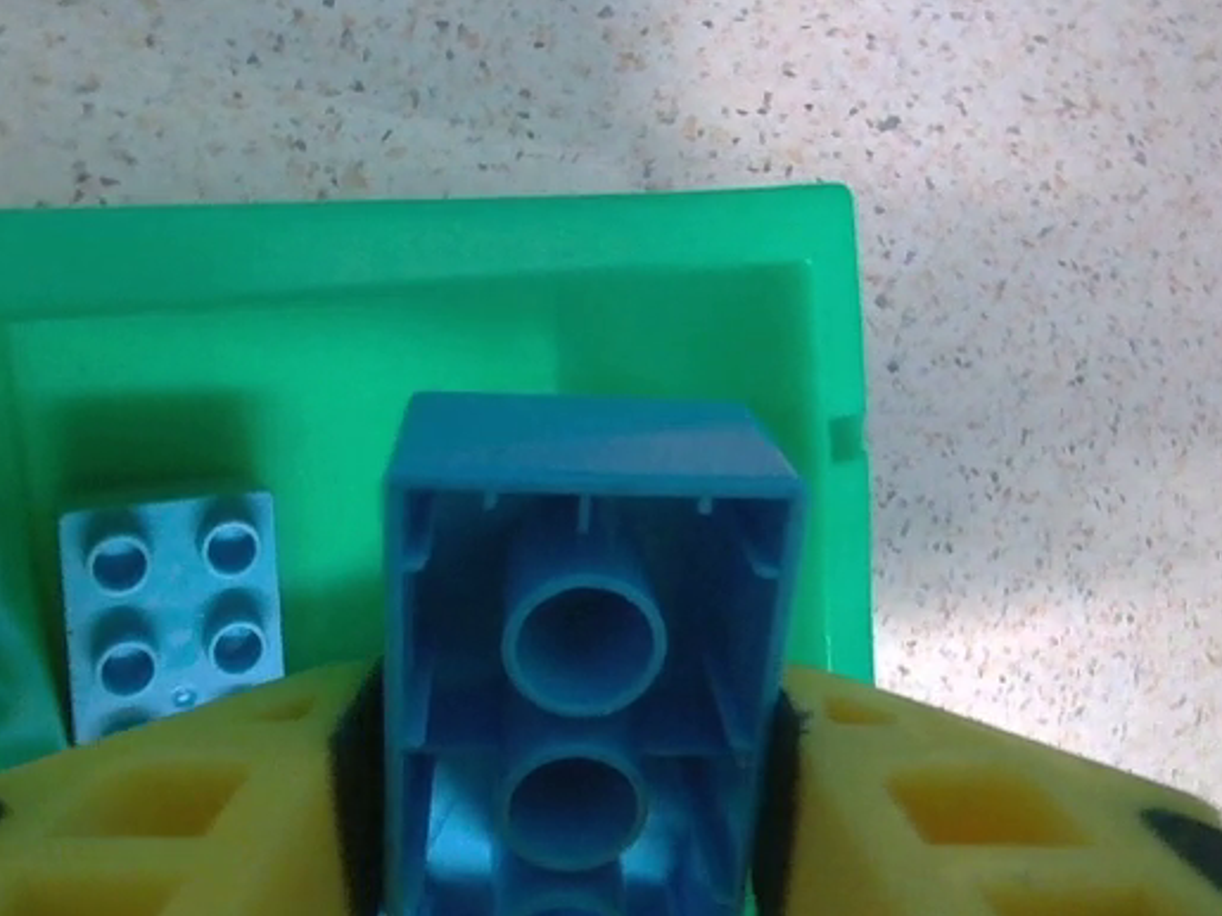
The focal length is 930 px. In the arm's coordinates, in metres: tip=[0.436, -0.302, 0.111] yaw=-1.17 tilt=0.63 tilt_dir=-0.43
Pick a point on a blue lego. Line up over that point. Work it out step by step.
Blue lego: pixel (594, 549)
Going straight down, the gripper lands at: (567, 708)
Gap right in the picture ≈ -0.004 m
Gap up in the picture ≈ 0.020 m
Picture right, in the arm's axes = (cos(yaw), sin(yaw)) = (cos(-1.17), sin(-1.17)) = (0.390, -0.921)
Picture up, in the arm's axes = (-sin(yaw), cos(yaw)) = (0.921, 0.390)
Move = gap right × picture right + gap up × picture up = -0.004 × (0.390, -0.921) + 0.020 × (0.921, 0.390) = (0.017, 0.011) m
Goal = tip + move = (0.436, -0.302) + (0.017, 0.011) = (0.453, -0.291) m
Distance to move = √(0.017² + 0.011²) = 0.02025 m
Lined up before moving (within 0.02 m)? 0.02025 ≥ 0.02, so no
